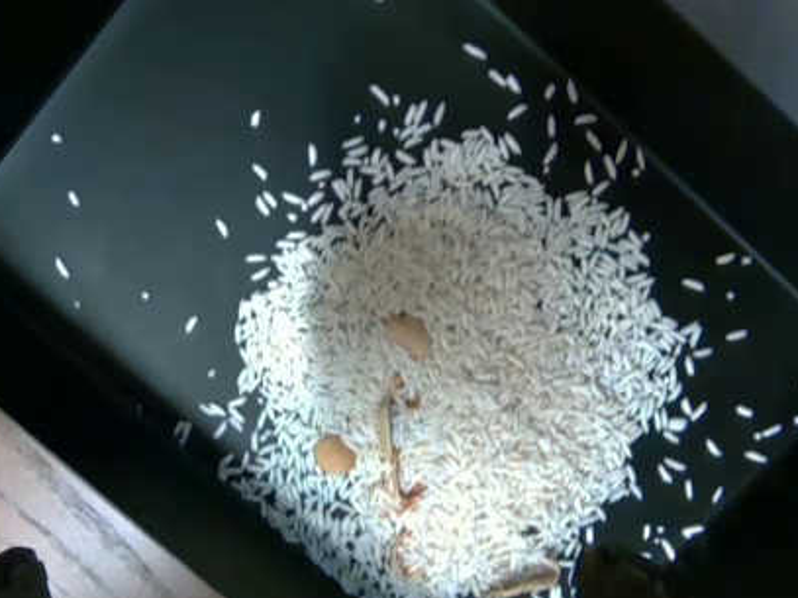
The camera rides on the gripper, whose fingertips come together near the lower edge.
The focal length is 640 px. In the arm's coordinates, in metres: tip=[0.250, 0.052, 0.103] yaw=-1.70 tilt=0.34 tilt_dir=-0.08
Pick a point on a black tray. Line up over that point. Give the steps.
Black tray: at (148, 114)
Going straight down, the gripper lands at: (310, 420)
Offset right in the picture ≈ -0.051 m
Offset up in the picture ≈ 0.095 m
Picture right, in the arm's axes = (cos(yaw), sin(yaw)) = (cos(-1.70), sin(-1.70)) = (-0.129, -0.992)
Picture up, in the arm's axes = (-sin(yaw), cos(yaw)) = (0.992, -0.129)
Move = offset right × picture right + offset up × picture up = -0.051 × (-0.129, -0.992) + 0.095 × (0.992, -0.129) = (0.101, 0.038) m
New position = tip + move = (0.250, 0.052) + (0.101, 0.038) = (0.351, 0.090) m
Distance to move = √(0.101² + 0.038²) = 0.108 m
Lined up to begin with (within 0.02 m)? 0.108 ≥ 0.02, so no
